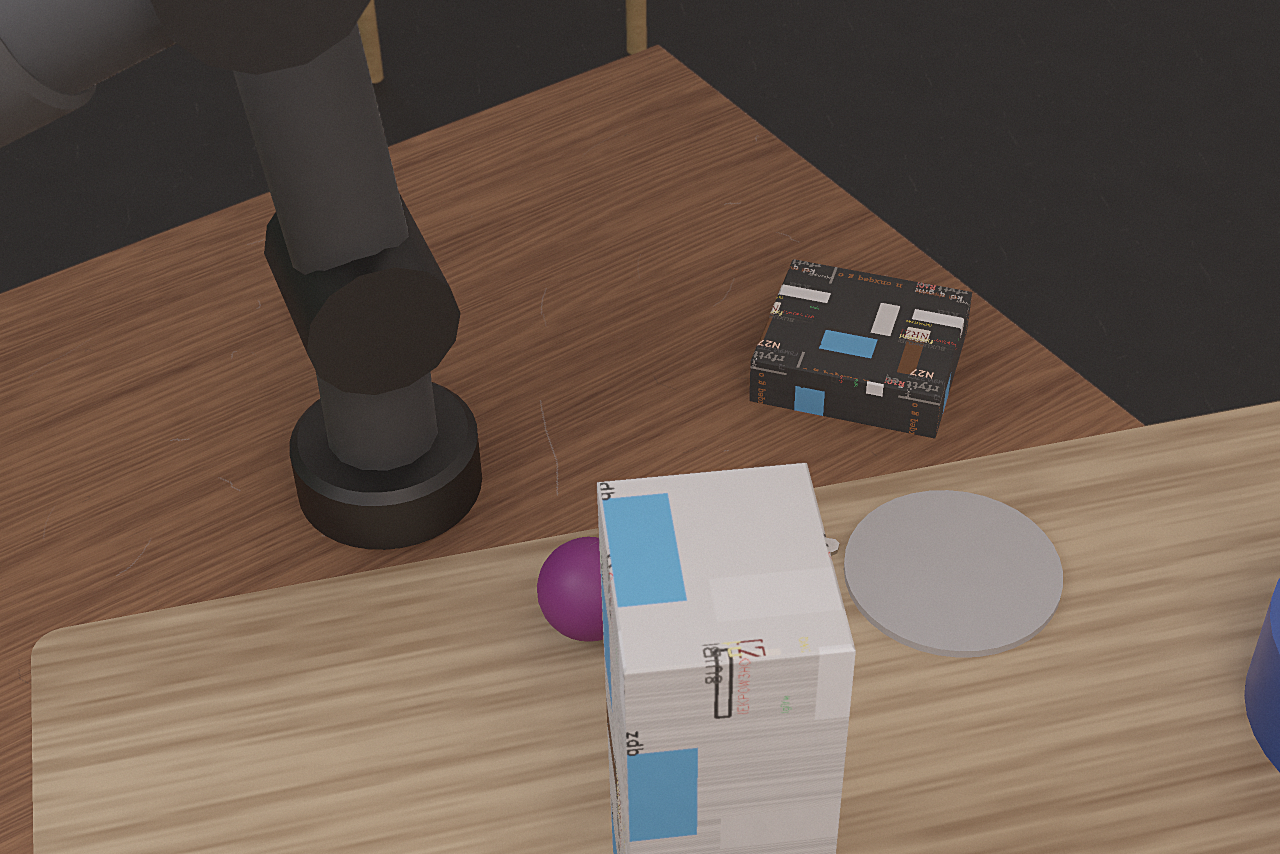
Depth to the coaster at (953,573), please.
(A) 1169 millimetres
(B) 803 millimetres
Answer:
B
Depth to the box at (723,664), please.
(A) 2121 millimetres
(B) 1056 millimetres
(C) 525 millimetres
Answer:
C
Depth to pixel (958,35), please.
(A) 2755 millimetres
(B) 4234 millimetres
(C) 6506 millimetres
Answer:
A
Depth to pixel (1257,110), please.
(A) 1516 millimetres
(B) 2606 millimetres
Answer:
B
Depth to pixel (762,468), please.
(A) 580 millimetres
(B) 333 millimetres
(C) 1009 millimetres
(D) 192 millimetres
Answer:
A
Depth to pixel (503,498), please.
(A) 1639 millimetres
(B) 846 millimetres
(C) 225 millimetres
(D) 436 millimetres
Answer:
B
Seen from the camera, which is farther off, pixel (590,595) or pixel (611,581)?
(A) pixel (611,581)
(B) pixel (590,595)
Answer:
B
